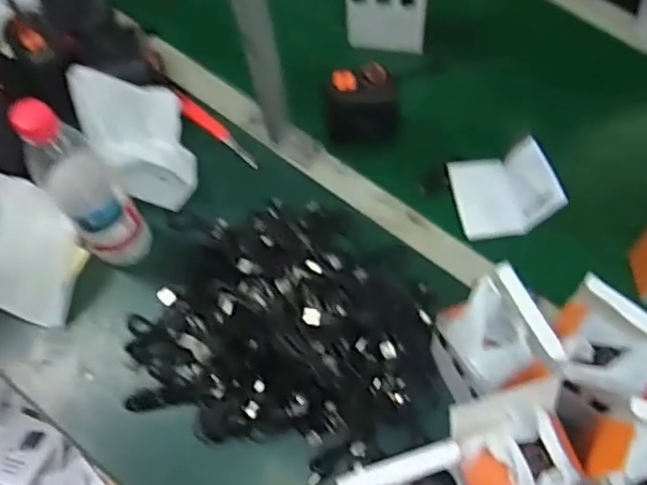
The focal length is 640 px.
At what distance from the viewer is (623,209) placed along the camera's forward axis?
939mm

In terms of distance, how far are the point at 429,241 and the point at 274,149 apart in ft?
0.785

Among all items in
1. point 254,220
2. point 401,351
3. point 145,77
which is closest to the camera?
point 401,351

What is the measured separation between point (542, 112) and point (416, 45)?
1.015 ft

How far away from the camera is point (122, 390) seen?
2.342 ft

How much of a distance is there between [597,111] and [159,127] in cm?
64.6

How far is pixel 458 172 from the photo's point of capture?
0.827 meters

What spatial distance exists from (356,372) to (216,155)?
0.356 m

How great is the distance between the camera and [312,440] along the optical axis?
0.648 meters

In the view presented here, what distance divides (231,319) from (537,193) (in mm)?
377

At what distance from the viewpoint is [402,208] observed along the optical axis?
77.2cm

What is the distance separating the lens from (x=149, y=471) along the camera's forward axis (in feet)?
2.239

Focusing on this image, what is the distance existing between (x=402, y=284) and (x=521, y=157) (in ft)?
0.719

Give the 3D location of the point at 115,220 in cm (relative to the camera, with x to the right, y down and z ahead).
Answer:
(-21.3, -2.0, 70.2)

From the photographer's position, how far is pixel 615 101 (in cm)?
94.9

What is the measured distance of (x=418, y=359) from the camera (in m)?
0.672

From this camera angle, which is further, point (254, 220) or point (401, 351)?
point (254, 220)

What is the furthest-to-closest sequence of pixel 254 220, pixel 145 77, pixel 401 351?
pixel 145 77 → pixel 254 220 → pixel 401 351

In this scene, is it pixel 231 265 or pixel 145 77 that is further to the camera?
pixel 145 77

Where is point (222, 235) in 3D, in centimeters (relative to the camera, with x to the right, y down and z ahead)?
(-11.1, -0.5, 75.4)

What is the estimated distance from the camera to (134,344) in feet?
2.351

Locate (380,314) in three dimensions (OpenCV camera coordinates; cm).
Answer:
(6.5, 8.1, 69.2)
